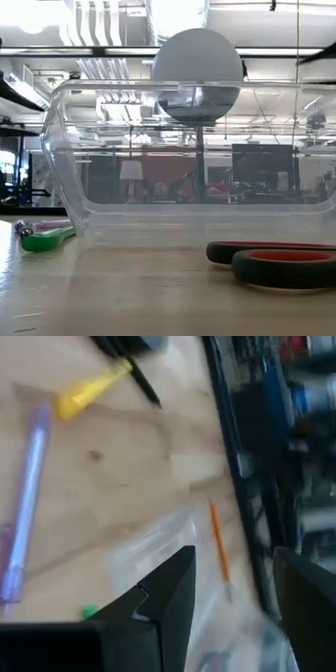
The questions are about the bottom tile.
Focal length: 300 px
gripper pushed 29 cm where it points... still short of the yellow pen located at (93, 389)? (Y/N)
N.
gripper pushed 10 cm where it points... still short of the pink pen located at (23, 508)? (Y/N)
N.
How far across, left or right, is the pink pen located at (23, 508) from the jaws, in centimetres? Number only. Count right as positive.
-12.1
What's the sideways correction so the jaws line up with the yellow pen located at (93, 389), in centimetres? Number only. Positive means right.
-10.7
